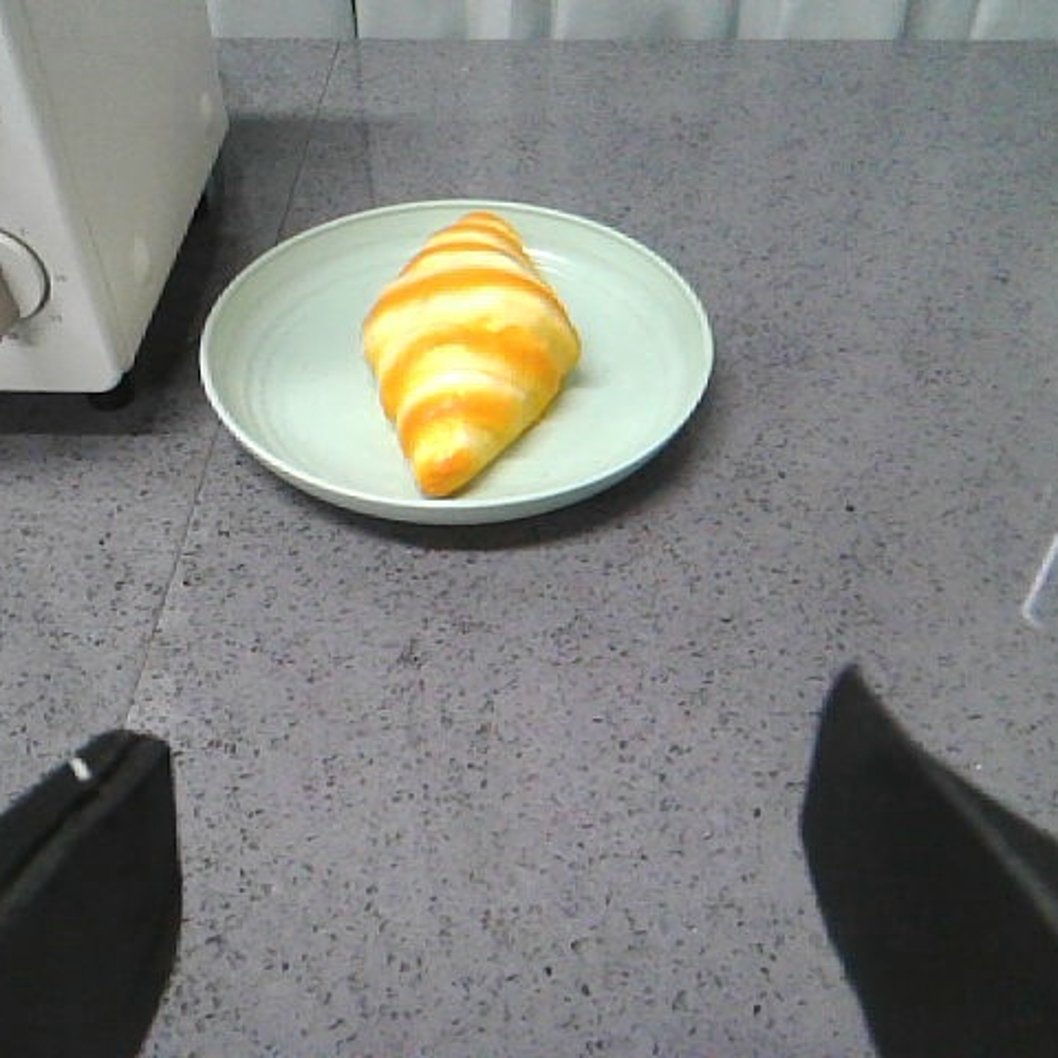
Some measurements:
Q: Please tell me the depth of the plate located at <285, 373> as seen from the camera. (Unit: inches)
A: 17.3 inches
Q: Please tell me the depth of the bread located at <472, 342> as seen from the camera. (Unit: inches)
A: 15.3 inches
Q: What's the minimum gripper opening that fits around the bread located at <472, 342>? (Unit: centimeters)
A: 7.6 centimeters
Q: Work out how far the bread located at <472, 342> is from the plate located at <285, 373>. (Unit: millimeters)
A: 90 millimeters
